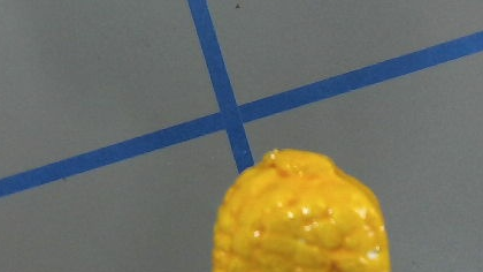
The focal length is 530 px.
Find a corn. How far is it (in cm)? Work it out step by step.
Pixel: (303, 269)
Edges: (214, 250), (388, 250)
Size in pixels = 388 − 214 = 174 px
Real size ≈ 4.5 cm
Distance = focal length × real size / size in pixels = 530 × 4.5 / 174 = 13.7 cm
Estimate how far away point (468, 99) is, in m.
0.282
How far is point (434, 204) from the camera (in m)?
0.283
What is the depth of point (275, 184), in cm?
14.0
